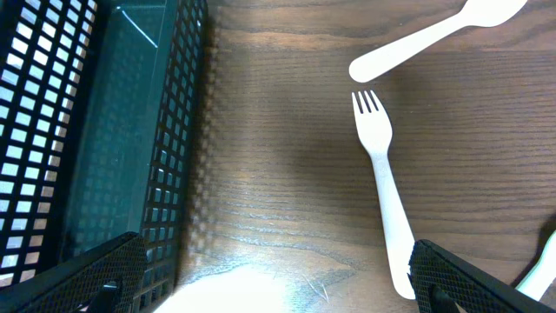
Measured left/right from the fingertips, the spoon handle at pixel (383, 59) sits 9.0 centimetres right.
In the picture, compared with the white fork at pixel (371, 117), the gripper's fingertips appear lower.
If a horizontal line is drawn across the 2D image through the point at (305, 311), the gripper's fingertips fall above it.
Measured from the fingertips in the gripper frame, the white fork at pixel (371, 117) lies 7.4 centimetres right, 0.6 centimetres up and 14.2 centimetres forward.
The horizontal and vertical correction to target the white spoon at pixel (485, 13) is 17.5 centimetres right and 8.2 centimetres up.
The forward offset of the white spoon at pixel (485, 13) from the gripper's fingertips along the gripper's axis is 19.2 centimetres.
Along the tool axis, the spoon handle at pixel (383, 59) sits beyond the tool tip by 17.8 centimetres.
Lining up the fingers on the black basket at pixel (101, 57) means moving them 16.5 centimetres left and 4.5 centimetres up.
